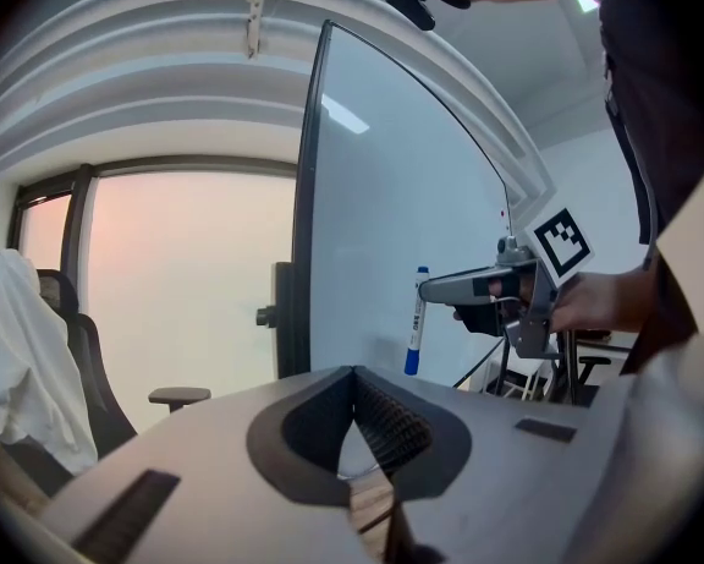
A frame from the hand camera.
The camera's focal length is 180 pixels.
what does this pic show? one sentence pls A wide-angle view from a gripper in an office-like room, with a second hand-held gripper holding a marker by a whiteboard.
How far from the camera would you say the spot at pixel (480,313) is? It's 211 millimetres away.
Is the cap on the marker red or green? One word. Blue
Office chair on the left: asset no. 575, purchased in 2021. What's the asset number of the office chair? The office chair's asset number is 575.
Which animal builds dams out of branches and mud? Beavers build dams out of branches and mud.
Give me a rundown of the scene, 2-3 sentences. A person's hand is working a gripper that holds a marker upright in front of a framed whiteboard, and a square black-and-white tag is mounted on that gripper. On the left there's a black office chair with white fabric draped over it, next to a bright, pale window. The camera's own gripper, with dark textured fingers, fills the bottom of the view.
